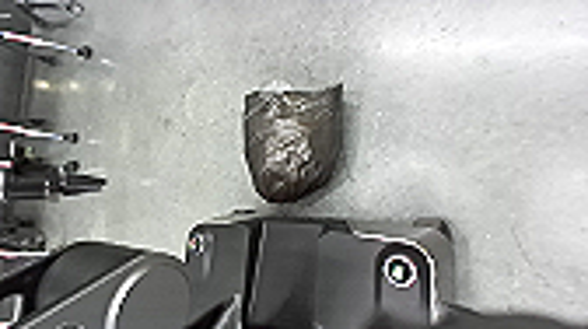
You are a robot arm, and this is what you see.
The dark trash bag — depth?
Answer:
around 83.4 cm
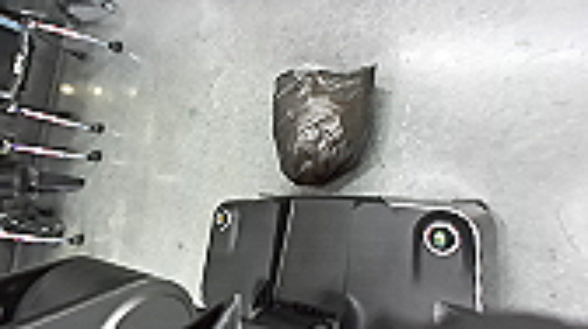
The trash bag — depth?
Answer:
around 83.3 cm
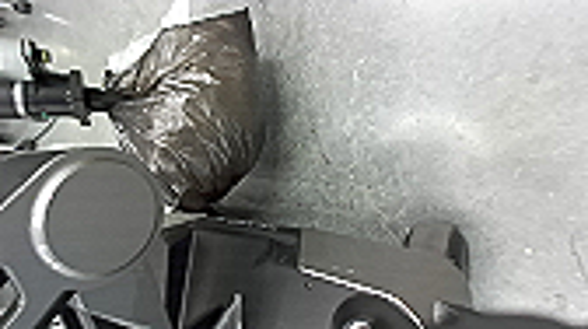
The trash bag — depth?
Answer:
around 49.4 cm
